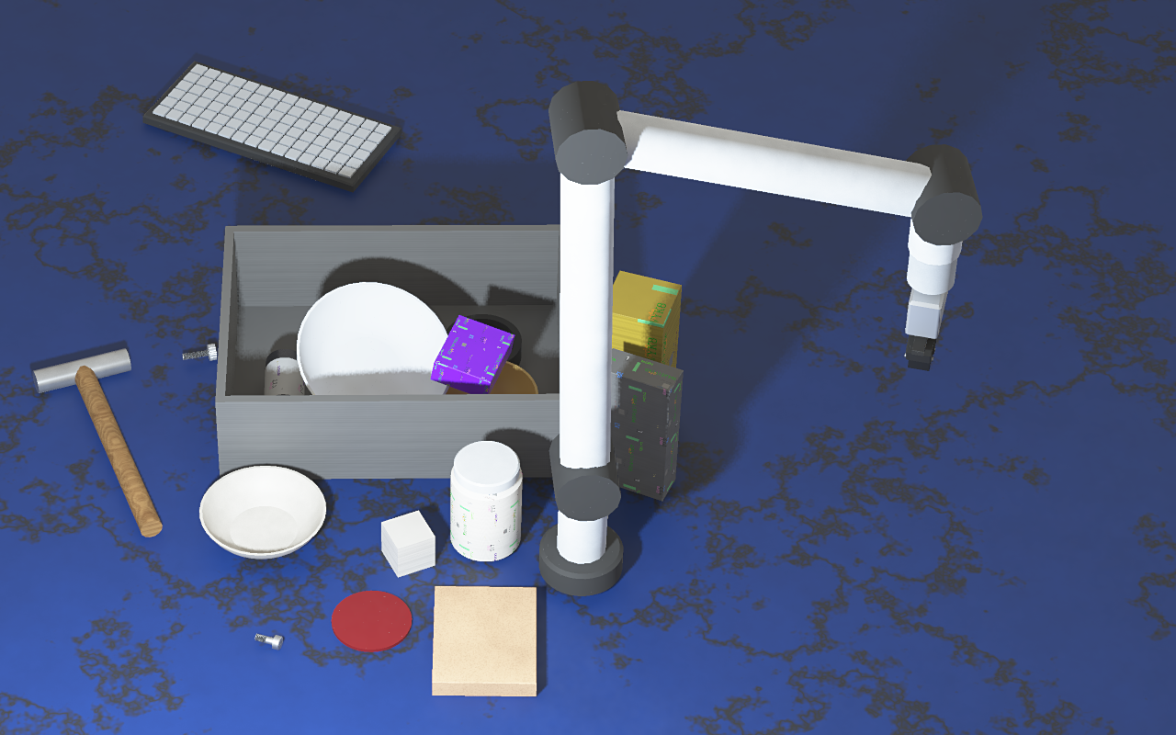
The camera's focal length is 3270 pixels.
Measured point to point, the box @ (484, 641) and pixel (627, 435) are 0.31 meters apart.
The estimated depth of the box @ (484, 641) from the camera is 3.48 meters.
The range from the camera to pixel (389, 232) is 3.82 meters.
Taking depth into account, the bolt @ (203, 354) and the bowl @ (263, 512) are 0.26 meters apart.
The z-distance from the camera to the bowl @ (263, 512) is 3.64 meters.
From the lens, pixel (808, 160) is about 3.22 meters away.
